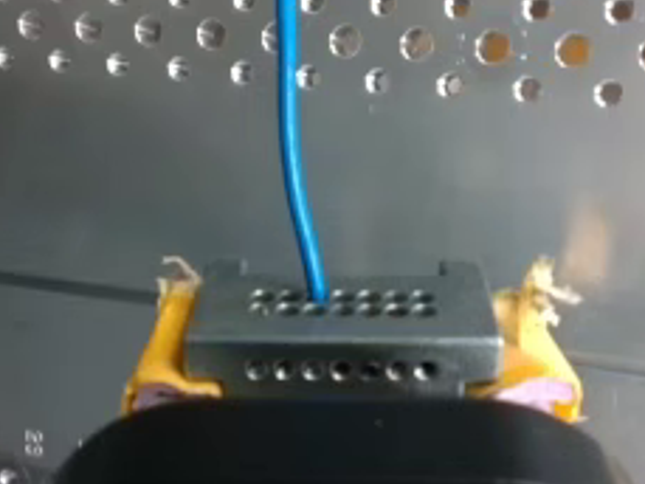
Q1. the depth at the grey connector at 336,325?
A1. 4.9 in from the camera.

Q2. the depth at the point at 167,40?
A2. 10.0 in from the camera.

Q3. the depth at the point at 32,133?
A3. 10.8 in from the camera.

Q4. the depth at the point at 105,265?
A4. 10.7 in from the camera.

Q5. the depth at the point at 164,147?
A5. 10.2 in from the camera.

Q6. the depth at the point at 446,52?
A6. 9.0 in from the camera.

